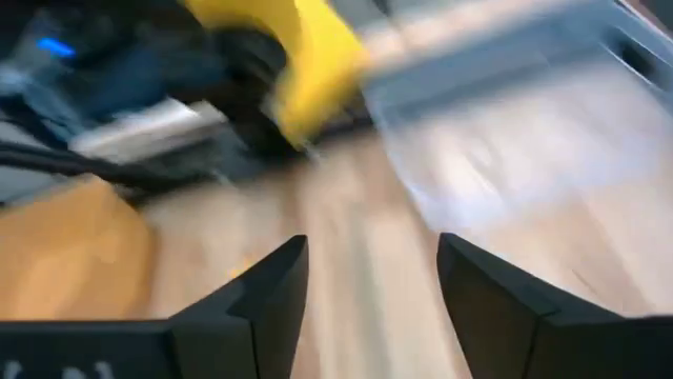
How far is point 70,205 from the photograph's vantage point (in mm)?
376

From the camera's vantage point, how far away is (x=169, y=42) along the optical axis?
273 mm

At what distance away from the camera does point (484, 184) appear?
304 mm

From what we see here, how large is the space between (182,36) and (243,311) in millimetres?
279

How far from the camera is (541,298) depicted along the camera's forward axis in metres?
0.06

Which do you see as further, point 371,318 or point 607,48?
point 607,48

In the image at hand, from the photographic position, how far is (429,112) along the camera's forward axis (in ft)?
1.21

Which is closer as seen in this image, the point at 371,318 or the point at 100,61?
the point at 371,318

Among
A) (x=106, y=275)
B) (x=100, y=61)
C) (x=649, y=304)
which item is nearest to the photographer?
(x=649, y=304)

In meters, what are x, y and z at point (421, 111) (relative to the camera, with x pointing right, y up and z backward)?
(0.086, 0.088, -0.370)

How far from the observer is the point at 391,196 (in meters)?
0.33

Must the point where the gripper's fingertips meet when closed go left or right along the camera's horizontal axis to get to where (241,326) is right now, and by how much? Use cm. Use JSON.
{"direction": "left", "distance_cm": 2.7}

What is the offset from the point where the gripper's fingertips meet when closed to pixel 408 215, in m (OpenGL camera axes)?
(0.050, -0.003, -0.203)

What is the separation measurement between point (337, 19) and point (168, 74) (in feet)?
0.77

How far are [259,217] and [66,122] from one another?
4.221 feet

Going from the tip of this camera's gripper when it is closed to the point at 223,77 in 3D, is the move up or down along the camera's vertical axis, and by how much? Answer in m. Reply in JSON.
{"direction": "up", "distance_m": 0.115}

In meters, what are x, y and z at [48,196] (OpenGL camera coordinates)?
(-0.321, -0.005, -0.367)

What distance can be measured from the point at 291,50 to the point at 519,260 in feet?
0.78

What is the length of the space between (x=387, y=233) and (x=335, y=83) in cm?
22.4

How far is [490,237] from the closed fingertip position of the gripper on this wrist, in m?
0.20

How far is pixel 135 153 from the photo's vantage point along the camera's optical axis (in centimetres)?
50.5

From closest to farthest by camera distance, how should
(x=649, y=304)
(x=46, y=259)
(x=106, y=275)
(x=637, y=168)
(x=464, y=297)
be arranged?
(x=464, y=297) < (x=649, y=304) < (x=637, y=168) < (x=106, y=275) < (x=46, y=259)

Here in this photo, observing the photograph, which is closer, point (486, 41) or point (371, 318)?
point (371, 318)

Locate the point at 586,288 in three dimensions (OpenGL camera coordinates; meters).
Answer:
(0.171, -0.068, -0.236)

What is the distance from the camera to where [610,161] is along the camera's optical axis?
27.8 centimetres

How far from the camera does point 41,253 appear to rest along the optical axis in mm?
425

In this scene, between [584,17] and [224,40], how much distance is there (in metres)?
0.32
